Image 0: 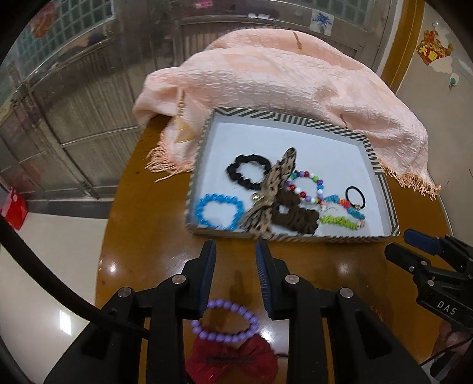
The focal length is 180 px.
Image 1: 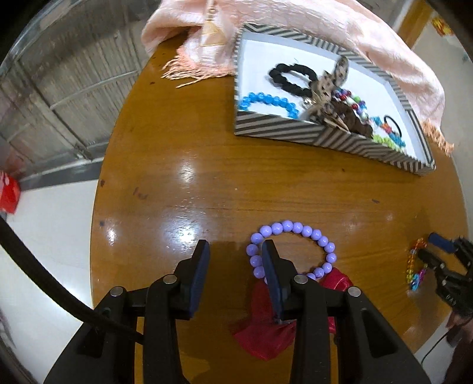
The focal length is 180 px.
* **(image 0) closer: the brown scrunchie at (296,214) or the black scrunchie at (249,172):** brown scrunchie
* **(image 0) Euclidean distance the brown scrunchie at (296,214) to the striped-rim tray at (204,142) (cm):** 17.1
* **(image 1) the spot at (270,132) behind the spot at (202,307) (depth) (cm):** 3.4
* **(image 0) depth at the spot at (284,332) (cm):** 17.2
